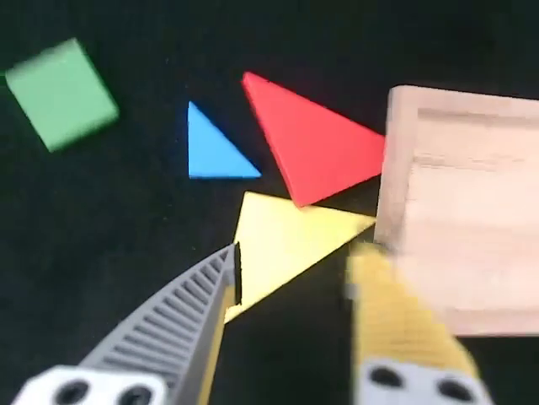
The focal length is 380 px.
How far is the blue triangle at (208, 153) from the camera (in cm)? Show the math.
Physical size ≈ 2.5 cm
Opposite edges: (189, 173), (226, 137)
Size in the image = √((226 − 189)² + (173 − 137)²) = 52 px
Distance from the camera = focal length × physical size ÷ size in the image = 380 × 2.5 ÷ 52 = 18.3 cm
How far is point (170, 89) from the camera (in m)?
0.195
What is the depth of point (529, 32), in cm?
20.0
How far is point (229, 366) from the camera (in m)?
0.202
